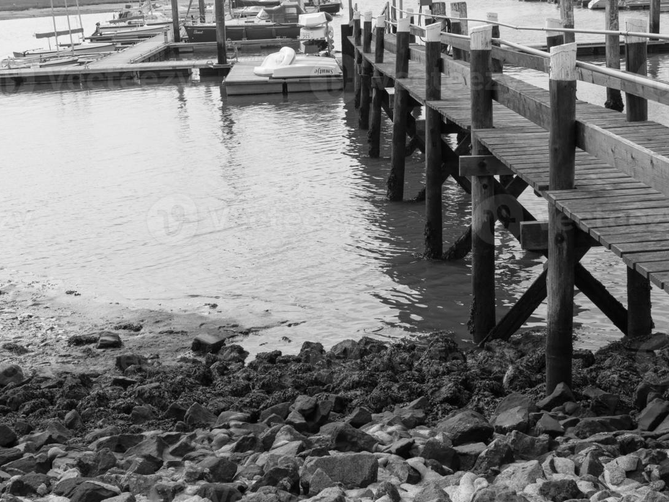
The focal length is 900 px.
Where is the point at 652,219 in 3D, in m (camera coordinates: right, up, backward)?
(1.95, 0.20, -5.54)

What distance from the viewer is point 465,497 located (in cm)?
463

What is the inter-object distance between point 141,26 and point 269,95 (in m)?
28.7

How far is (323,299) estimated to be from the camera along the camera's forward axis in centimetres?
967

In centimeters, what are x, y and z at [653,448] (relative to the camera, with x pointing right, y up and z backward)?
(176, -109, -501)

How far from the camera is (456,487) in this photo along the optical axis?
15.7ft

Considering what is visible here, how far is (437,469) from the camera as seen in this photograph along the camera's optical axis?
16.7 feet

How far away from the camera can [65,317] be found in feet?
31.6

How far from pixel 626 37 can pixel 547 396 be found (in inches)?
156

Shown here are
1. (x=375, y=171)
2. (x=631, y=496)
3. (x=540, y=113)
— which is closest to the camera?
(x=631, y=496)

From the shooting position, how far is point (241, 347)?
27.1 ft

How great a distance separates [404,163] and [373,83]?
3493 millimetres

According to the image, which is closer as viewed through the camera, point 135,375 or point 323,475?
point 323,475

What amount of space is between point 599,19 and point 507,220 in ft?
170

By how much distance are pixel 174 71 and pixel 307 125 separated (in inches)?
519

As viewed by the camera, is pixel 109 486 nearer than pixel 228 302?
Yes

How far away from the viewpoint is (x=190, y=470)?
512 cm

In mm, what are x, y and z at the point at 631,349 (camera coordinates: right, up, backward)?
(2432, -806, -7421)

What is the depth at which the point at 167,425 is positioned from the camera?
21.0 feet

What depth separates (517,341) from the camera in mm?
7828

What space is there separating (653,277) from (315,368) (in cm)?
338

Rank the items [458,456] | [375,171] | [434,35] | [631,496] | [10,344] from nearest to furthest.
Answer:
[631,496], [458,456], [10,344], [434,35], [375,171]

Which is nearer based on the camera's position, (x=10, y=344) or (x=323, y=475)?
(x=323, y=475)
